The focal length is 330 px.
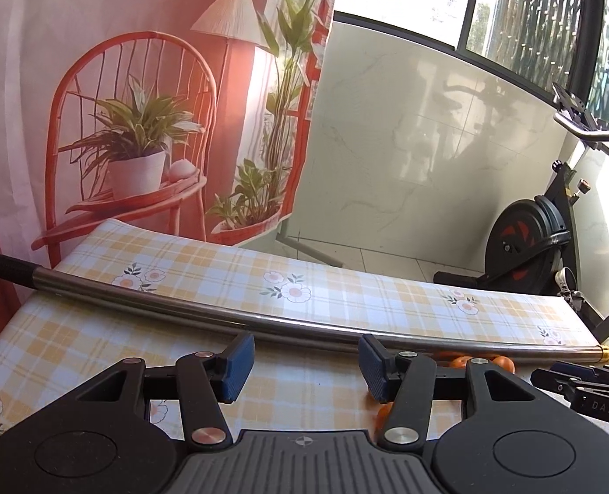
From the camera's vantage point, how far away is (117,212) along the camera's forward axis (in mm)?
581

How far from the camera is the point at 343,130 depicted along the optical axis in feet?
4.166

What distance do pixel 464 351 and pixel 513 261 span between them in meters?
1.063

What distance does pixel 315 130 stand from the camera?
1.265 metres

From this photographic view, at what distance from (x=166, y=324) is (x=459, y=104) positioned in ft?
4.589

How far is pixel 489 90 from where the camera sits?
1.167 meters

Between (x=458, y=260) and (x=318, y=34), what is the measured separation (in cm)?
126.1

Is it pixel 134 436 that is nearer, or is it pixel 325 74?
pixel 134 436

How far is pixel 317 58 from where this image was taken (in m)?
0.977

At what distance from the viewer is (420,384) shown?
80 millimetres

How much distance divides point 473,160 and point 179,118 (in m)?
1.264

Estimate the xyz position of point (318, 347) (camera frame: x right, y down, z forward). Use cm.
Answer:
(1.4, 10.3, 32.5)

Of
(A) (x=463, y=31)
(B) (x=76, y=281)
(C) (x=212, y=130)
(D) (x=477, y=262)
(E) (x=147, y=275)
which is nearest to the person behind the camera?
(B) (x=76, y=281)

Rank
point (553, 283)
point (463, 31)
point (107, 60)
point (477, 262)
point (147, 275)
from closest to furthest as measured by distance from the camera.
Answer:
point (147, 275) < point (107, 60) < point (553, 283) < point (463, 31) < point (477, 262)

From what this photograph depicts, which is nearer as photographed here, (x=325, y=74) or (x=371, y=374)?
(x=371, y=374)

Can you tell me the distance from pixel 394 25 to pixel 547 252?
1.127 meters

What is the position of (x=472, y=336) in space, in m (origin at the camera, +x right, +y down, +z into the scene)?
(0.232, 0.121, 0.397)

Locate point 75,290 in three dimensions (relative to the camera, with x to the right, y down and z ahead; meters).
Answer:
(-0.257, 0.046, 0.301)

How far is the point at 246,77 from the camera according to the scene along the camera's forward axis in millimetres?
742

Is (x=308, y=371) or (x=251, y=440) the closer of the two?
(x=251, y=440)

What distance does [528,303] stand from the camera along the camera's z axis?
0.505m

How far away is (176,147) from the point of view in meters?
0.652

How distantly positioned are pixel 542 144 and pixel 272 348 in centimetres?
163.8
